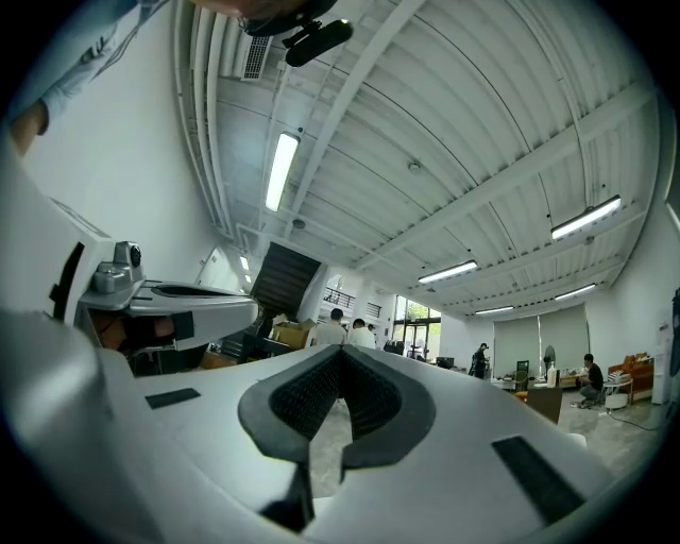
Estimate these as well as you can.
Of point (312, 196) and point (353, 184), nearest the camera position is point (353, 184).
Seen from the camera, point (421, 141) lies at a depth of 1.23 metres.
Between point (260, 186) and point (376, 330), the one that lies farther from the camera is point (376, 330).
